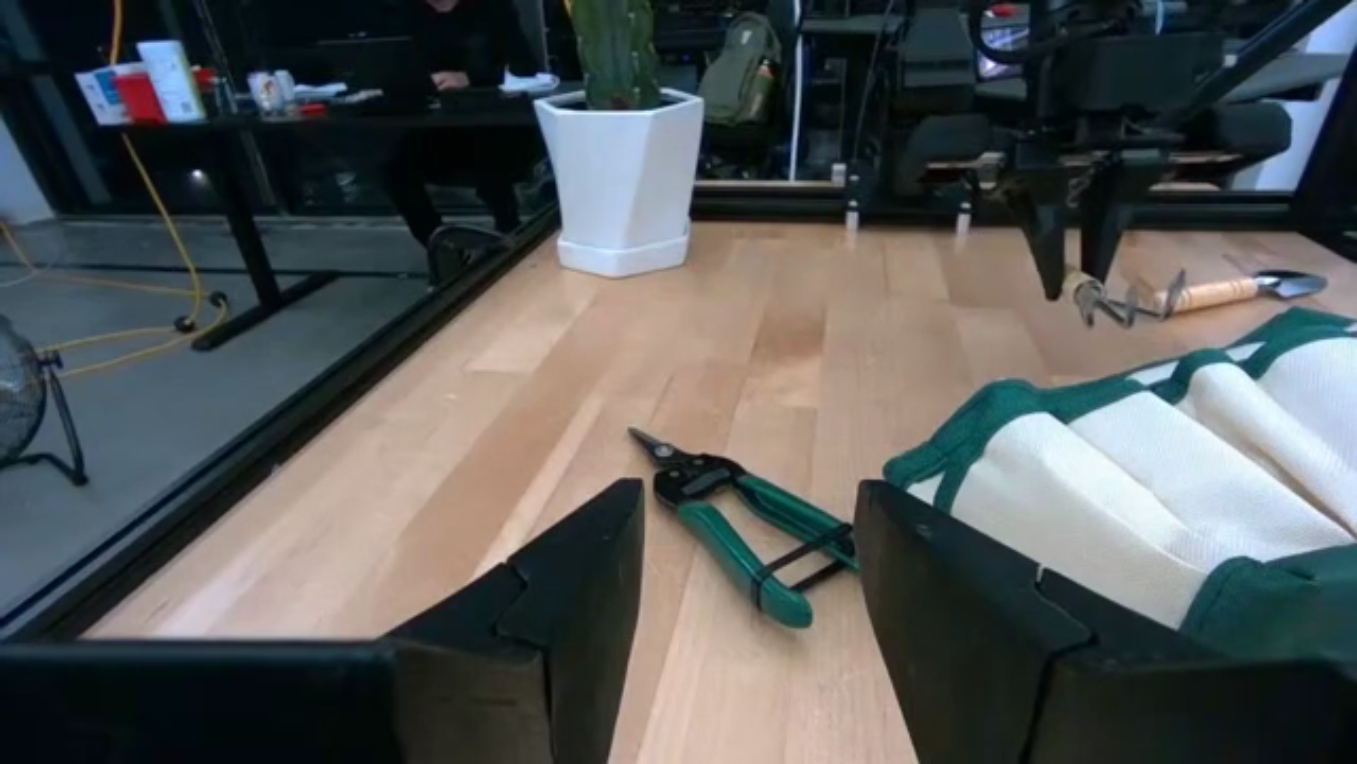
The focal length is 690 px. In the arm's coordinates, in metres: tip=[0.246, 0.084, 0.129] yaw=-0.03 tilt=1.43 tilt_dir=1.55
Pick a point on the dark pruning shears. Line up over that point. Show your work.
Dark pruning shears: pixel (713, 529)
Where the gripper would land: below the picture
Error right in the picture ≈ -0.003 m
Error up in the picture ≈ 0.159 m
Picture right, in the arm's axes = (cos(yaw), sin(yaw)) = (cos(-0.03), sin(-0.03)) = (1.000, -0.030)
Picture up, in the arm's axes = (-sin(yaw), cos(yaw)) = (0.030, 1.000)
Move = error right × picture right + error up × picture up = -0.003 × (1.000, -0.030) + 0.159 × (0.030, 1.000) = (0.002, 0.159) m
Target = tip + move = (0.246, 0.084) + (0.002, 0.159) = (0.248, 0.243) m
Distance to move = √(0.002² + 0.159²) = 0.159 m
Lined up to begin with (within 0.02 m)? 0.159 ≥ 0.02, so no
